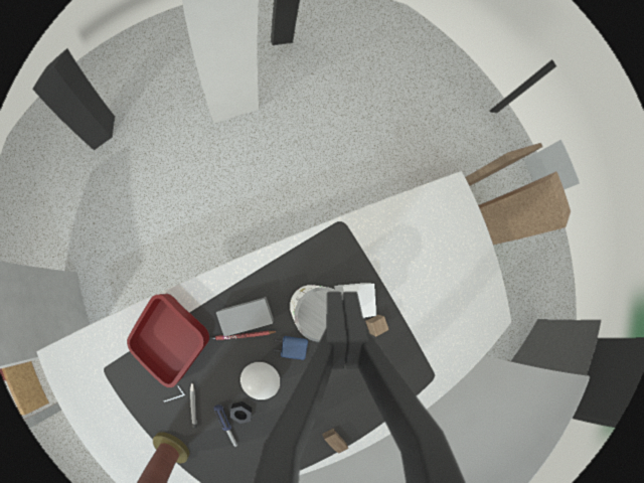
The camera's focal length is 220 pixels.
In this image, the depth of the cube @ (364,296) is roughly 0.338 metres.
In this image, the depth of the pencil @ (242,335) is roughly 0.331 metres.
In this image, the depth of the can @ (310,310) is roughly 0.263 metres.
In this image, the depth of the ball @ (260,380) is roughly 0.273 metres.
